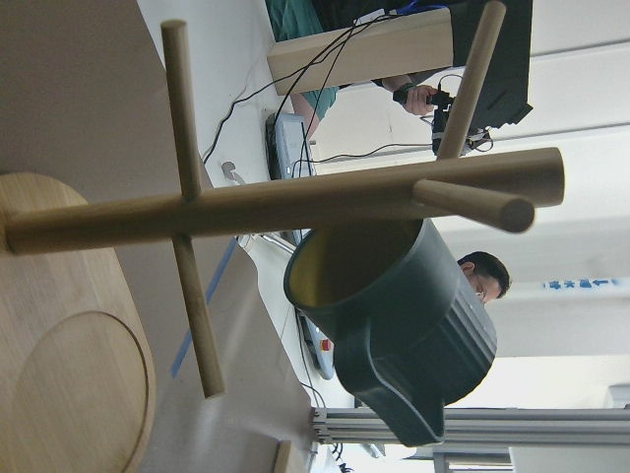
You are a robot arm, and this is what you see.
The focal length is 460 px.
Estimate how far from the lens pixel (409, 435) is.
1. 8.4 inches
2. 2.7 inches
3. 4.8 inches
1.
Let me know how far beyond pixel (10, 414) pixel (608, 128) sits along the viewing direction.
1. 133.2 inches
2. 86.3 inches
2.
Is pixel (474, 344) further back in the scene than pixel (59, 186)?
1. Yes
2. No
2.
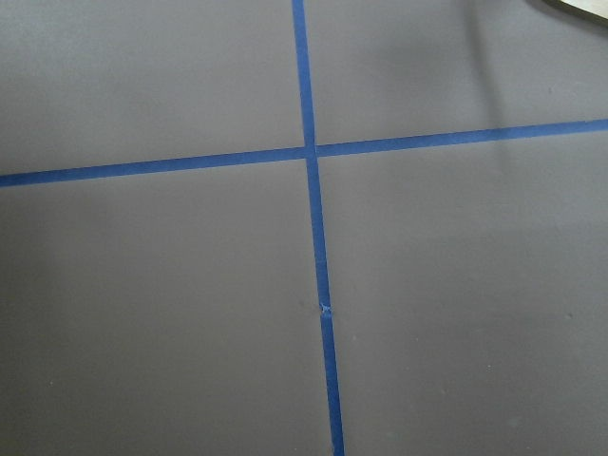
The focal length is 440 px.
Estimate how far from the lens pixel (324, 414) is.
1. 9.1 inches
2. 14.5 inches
2.
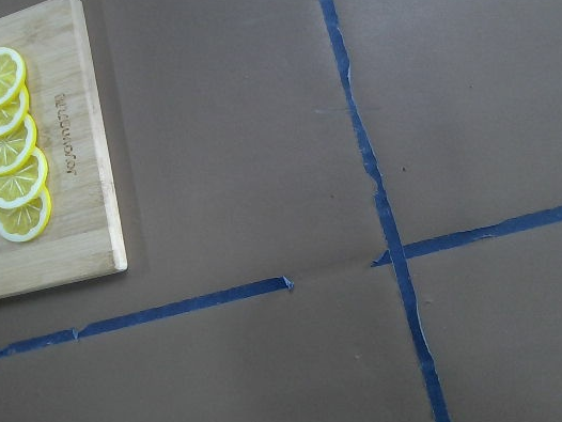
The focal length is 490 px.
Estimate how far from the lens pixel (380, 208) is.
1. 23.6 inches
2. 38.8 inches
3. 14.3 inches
3.
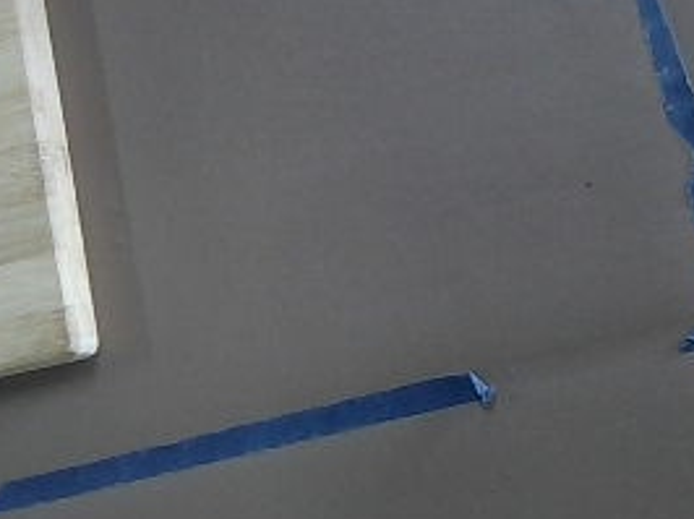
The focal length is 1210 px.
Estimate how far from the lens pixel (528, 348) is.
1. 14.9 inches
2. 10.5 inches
1.
